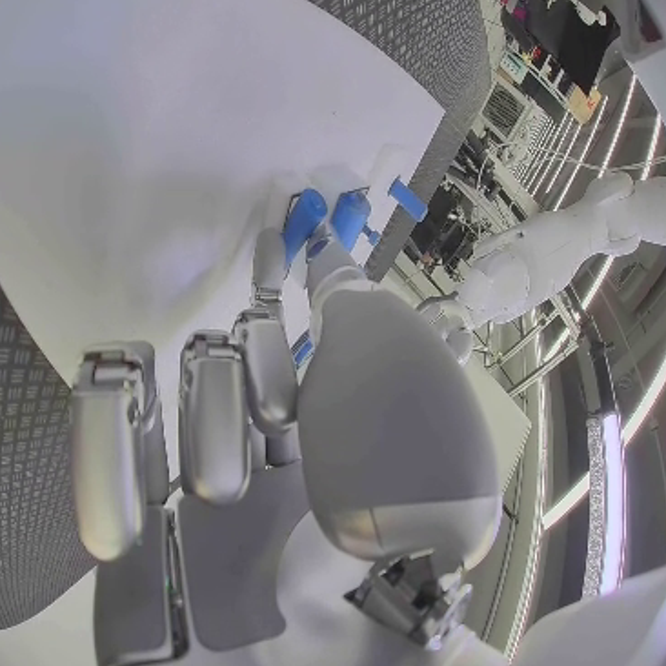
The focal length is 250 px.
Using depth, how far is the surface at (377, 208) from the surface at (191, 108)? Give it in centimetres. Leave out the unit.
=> 23.0
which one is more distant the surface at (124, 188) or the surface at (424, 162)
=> surface at (424, 162)
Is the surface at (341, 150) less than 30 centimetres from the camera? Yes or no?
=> Yes.
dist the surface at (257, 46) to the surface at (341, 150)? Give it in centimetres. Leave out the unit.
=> 8.5
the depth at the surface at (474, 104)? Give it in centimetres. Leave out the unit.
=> 36.9
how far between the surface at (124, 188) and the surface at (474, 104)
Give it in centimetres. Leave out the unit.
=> 58.0
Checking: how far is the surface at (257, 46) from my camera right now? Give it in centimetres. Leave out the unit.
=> 5.6
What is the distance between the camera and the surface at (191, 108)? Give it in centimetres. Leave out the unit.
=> 5.4
